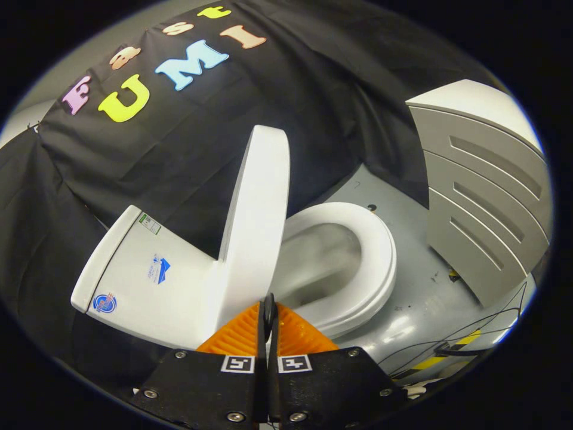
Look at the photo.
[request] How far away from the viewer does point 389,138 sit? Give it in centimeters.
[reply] It's roughly 83.0 cm from the lens.
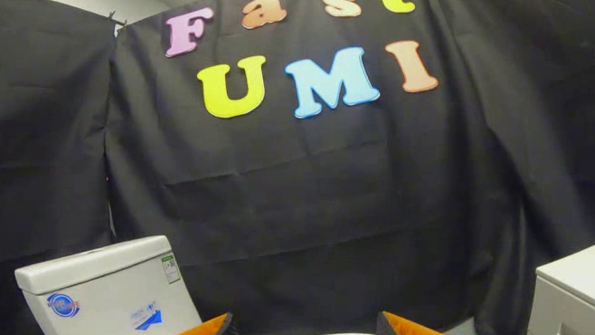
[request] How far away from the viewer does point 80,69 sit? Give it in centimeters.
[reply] It's roughly 113.4 cm from the lens.
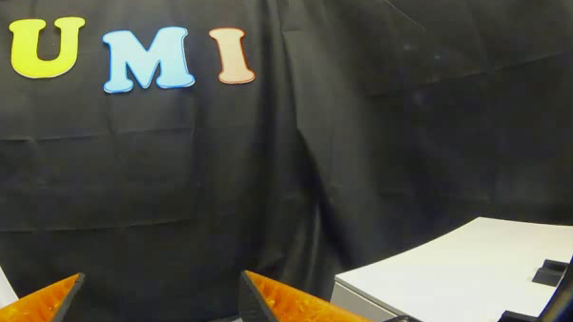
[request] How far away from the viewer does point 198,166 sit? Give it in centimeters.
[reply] It's roughly 119.4 cm from the lens.
